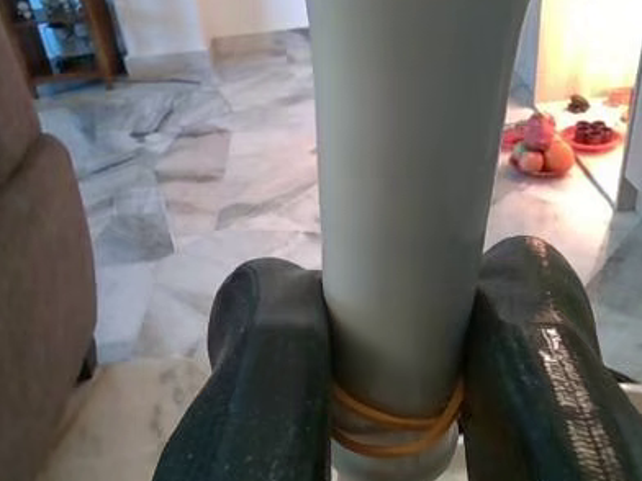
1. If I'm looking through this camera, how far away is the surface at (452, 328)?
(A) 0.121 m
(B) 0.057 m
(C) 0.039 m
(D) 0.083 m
D
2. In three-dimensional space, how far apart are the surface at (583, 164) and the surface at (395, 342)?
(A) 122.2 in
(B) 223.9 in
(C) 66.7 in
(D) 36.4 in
C
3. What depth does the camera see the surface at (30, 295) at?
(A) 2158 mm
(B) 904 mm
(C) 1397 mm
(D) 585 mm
B
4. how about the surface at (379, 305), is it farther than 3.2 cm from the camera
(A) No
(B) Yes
B
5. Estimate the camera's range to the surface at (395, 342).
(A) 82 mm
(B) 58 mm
A
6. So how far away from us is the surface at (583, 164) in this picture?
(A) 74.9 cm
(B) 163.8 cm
B
